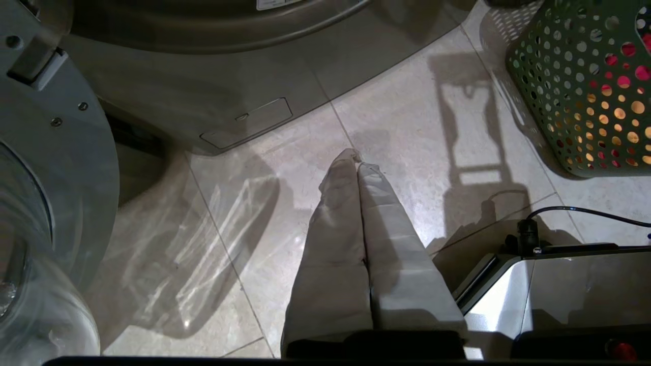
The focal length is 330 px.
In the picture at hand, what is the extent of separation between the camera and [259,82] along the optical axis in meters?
0.51

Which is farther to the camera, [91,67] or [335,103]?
[335,103]

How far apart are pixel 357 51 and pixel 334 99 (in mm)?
173

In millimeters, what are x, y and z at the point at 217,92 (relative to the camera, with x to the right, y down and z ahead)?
(-158, -138, 481)

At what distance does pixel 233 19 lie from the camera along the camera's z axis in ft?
1.29

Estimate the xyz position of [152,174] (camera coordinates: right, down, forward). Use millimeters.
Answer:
(-365, -27, 696)

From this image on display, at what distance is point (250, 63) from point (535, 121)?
0.61 metres

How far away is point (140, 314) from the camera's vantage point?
706 mm

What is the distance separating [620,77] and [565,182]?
0.946ft

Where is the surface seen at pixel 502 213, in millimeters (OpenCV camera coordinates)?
(373, 56, 697)

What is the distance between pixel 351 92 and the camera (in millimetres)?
735

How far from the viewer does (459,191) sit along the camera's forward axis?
2.312 ft

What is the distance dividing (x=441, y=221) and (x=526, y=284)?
0.891 ft

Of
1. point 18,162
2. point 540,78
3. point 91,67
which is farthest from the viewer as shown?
point 540,78

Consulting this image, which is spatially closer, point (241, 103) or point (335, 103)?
point (241, 103)

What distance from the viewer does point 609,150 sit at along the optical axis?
1.768ft

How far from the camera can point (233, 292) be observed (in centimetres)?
70.3

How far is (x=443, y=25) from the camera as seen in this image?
671 mm

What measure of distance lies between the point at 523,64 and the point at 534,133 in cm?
14.9

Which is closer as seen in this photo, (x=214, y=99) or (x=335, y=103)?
(x=214, y=99)

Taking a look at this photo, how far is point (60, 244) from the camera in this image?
0.31m

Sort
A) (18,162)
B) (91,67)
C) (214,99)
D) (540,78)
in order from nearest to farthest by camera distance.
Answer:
1. (18,162)
2. (91,67)
3. (214,99)
4. (540,78)

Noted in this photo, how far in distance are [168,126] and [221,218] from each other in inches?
10.44
